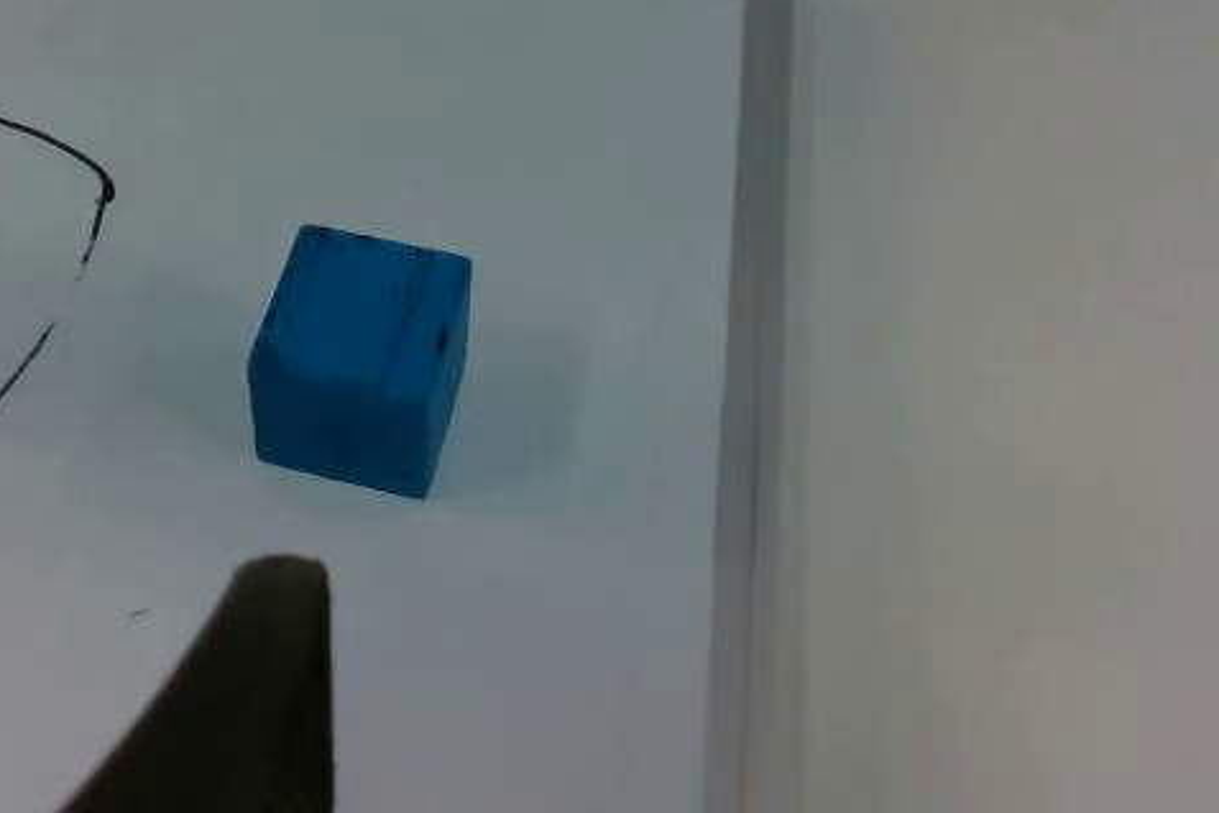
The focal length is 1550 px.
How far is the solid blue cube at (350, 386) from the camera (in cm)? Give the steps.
Physical span ~ 6.6 cm
Edge pixels: (328, 476), (387, 240)
Apparent span = sqrt((387 - 328)**2 + (476 - 240)**2) = 243 px
Distance from the camera = focal length * physical span / apparent span = 1550 * 6.6 / 243 = 42.1 cm
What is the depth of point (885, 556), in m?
0.413
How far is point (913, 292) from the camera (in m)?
0.469
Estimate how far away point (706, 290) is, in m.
0.469
